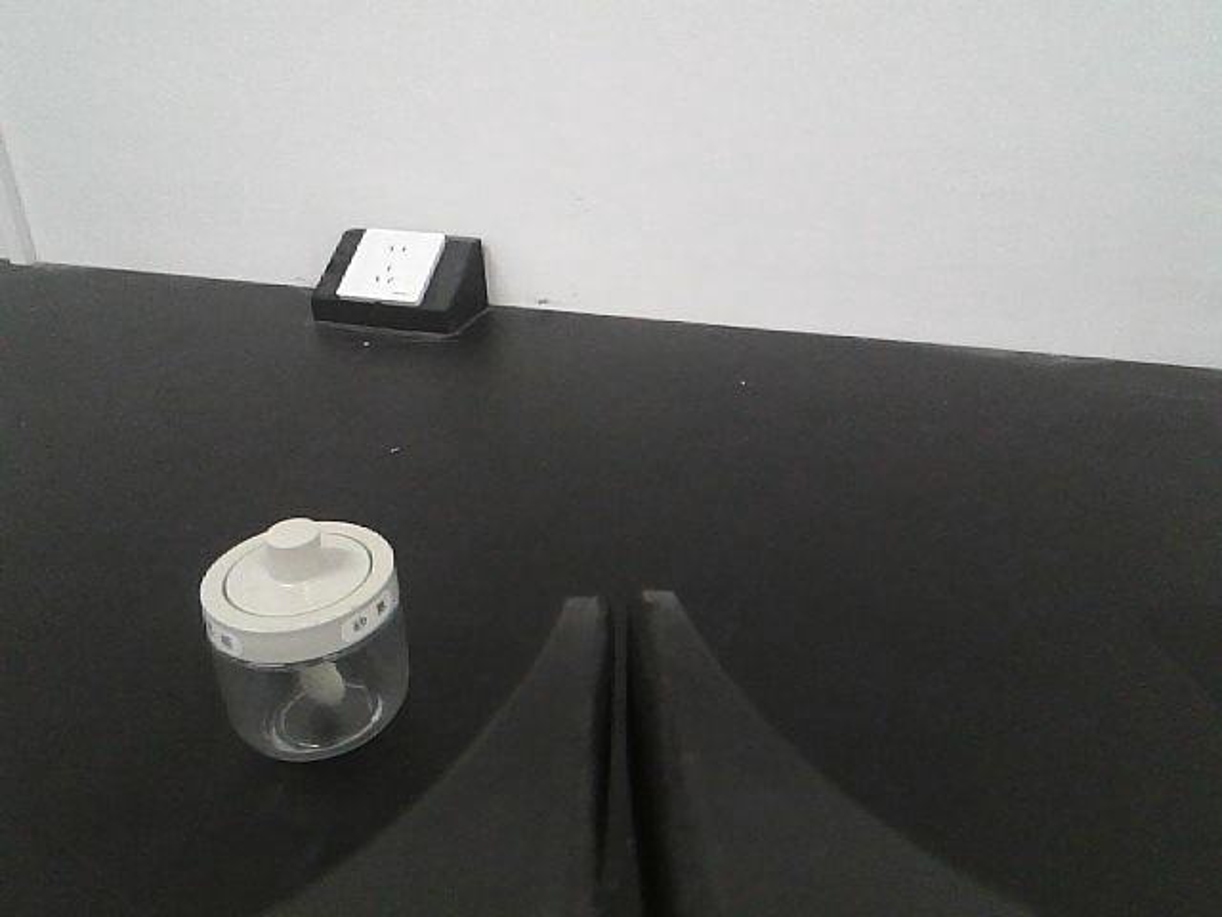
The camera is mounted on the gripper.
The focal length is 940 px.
[request] What's the lid knob at (294,539)'s width (metres)?
[reply] 0.022 meters
[request] Along the viewing direction, how far away is the lid knob at (294,539) (metres)?
[reply] 0.402 meters
